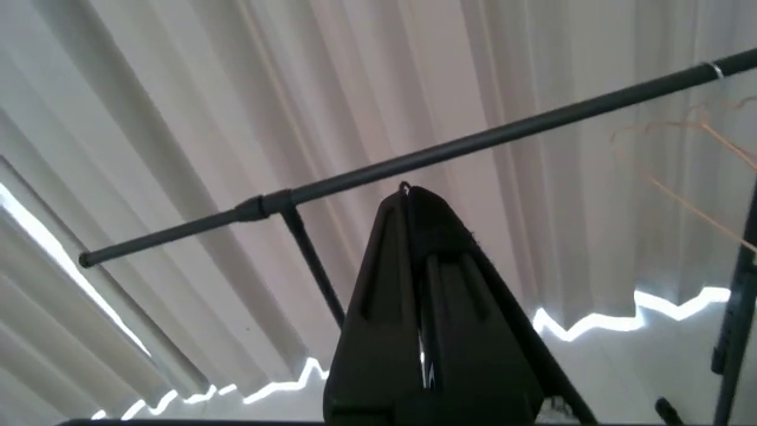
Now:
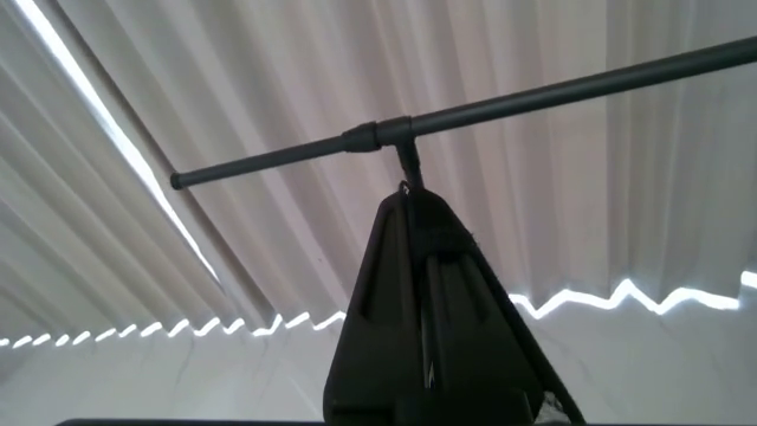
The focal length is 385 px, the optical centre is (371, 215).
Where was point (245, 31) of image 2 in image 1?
[148, 111]
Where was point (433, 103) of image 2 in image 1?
[335, 167]
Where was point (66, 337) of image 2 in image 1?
out of view
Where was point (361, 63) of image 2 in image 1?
[261, 133]
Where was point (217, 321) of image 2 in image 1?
[141, 403]
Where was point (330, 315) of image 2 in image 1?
[261, 387]
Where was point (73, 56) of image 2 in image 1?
out of view
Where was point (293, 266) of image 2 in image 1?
[219, 335]
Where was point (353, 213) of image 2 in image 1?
[273, 274]
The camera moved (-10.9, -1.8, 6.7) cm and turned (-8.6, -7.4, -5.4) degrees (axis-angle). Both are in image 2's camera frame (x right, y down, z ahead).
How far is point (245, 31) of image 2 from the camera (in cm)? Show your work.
Same point in image 1: (148, 111)
Lens distortion: small
With the camera's turn undone = (148, 111) rotated by (8.6, 7.4, 5.4) degrees = (213, 36)
Shift in x = 213 − 245 = -32 px
Pixels from centre = 213 − 371 = -158 px
Depth = (focal length × move right − pixels from centre × move ahead) ÷ shift = (385 × (-10.9) − (-158) × 6.7) ÷ (-32) = (-4196.5 − (-1058.6)) ÷ (-32) = -3137.9 ÷ (-32) = 98.1 cm
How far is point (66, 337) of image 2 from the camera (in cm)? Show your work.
Same point in image 1: out of view, so can't triangulate
Depth ≈ 215.3 cm
